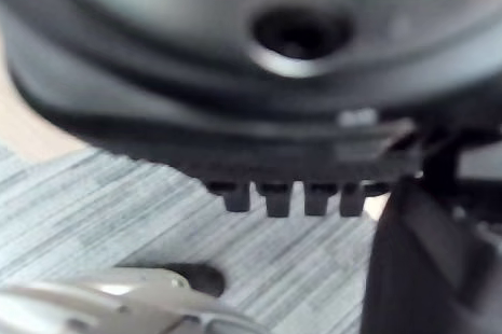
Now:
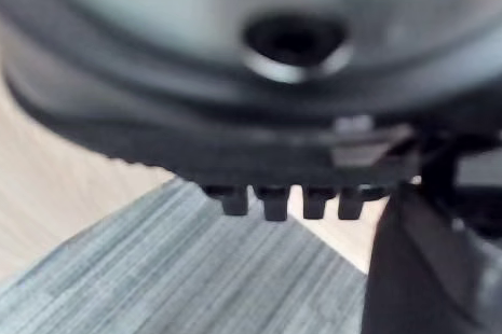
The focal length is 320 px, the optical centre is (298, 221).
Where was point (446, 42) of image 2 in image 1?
moved
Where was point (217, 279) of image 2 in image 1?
hidden
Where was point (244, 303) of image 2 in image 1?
[265, 231]
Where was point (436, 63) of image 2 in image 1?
moved
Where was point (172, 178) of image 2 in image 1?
hidden
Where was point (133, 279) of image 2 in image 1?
[170, 187]
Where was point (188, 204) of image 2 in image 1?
hidden
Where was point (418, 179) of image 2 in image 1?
on the gripper
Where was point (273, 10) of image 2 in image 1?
moved
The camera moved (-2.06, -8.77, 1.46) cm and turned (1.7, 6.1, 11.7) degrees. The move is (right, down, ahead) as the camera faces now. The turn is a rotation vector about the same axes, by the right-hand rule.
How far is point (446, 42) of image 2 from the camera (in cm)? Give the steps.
Match in image 1: it moved, so can't triangulate
Estimated depth ≈ 4.3 cm
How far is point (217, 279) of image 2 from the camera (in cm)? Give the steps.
Match in image 1: hidden, so can't triangulate
Estimated depth ≈ 55.7 cm
